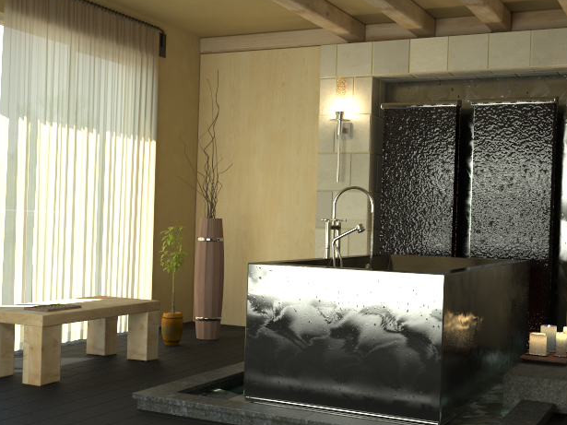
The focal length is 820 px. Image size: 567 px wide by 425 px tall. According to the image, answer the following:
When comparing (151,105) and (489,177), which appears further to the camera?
(151,105)

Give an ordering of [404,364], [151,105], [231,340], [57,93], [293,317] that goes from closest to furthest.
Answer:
[404,364]
[293,317]
[57,93]
[231,340]
[151,105]

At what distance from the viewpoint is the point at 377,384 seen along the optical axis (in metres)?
3.96

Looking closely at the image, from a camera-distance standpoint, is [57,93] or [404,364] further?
[57,93]

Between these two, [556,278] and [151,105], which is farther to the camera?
[151,105]

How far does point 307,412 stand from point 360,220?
2938 mm

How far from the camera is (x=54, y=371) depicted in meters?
4.72

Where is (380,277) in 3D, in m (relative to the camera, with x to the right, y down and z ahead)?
(0.47, 0.32, 3.96)

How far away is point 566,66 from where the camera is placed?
5894mm

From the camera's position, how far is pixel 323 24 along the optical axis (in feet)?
21.0

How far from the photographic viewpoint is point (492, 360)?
4.75 metres

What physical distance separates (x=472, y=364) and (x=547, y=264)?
189cm

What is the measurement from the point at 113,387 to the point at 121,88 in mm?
2833

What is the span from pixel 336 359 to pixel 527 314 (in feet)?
7.18

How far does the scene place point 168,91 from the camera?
727 cm

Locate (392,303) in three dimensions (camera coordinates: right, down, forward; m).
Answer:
(0.53, 0.44, 3.93)

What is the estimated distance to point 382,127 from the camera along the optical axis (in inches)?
267

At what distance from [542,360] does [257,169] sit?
3.50 metres

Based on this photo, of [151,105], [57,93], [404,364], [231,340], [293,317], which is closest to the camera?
[404,364]

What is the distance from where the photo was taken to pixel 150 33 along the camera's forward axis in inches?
274

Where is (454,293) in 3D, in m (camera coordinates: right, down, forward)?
(0.83, 0.40, 3.96)

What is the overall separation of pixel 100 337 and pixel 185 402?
1.85 metres

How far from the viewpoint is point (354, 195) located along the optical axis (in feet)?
21.7
